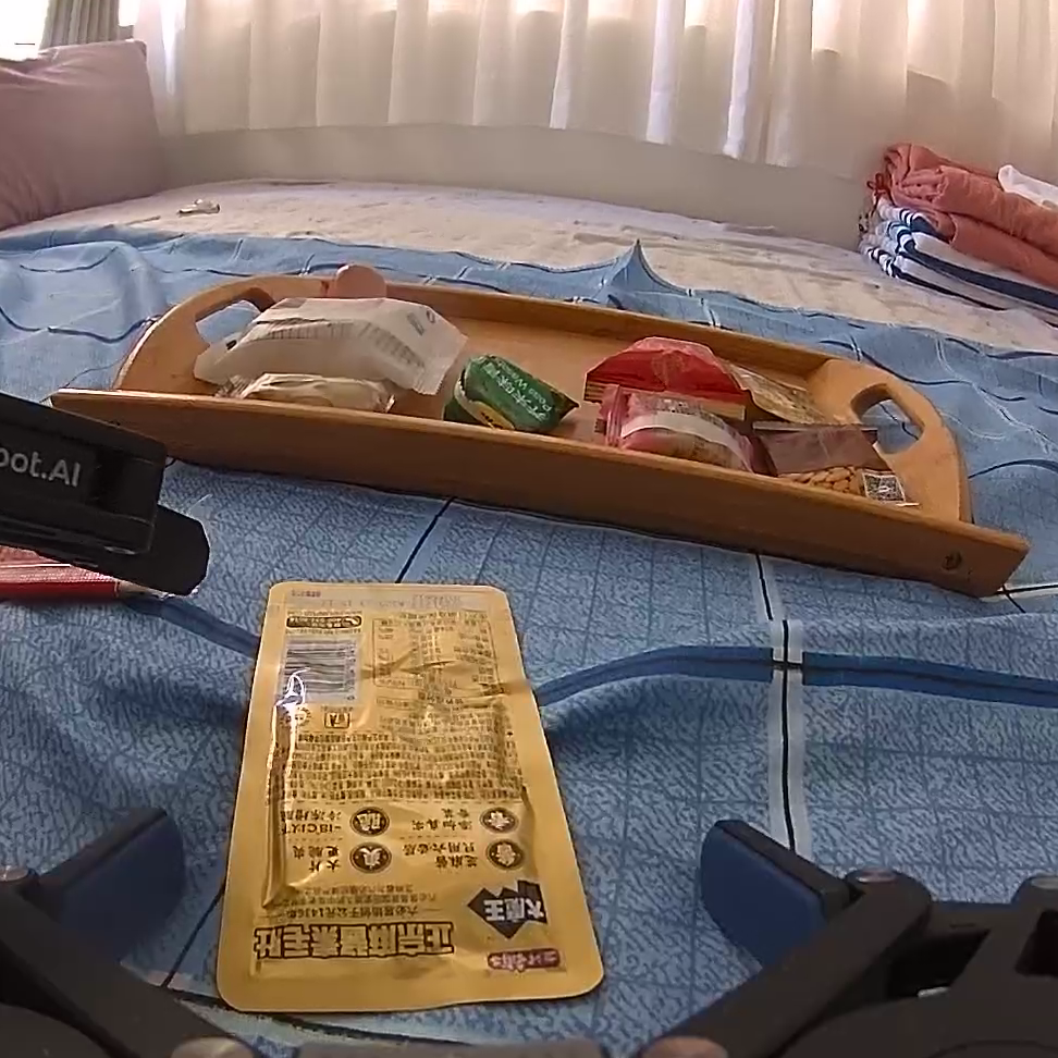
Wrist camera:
Would a camera move just long enough to touch the red snack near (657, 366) be too short to touch the yellow snack packet near (404, 862)? no
To centre the mauve pillow near (11, 140) in the next shot, should the wrist yaw right or left? left
To put a marker next to the yellow snack packet near (404, 862) on the side nearest the red snack, should it go on the right or left of the yellow snack packet near (404, 862) in the photo? right
In a horizontally mirrored copy of this shot, the yellow snack packet near (404, 862) sits on which side of the red snack, right or left? right
If both were identical tools, which would look smaller to this wrist camera, the yellow snack packet near (404, 862) or the red snack? the red snack
Suppose the right side of the image were blacked out. Would the mauve pillow near (11, 140) be hidden? no
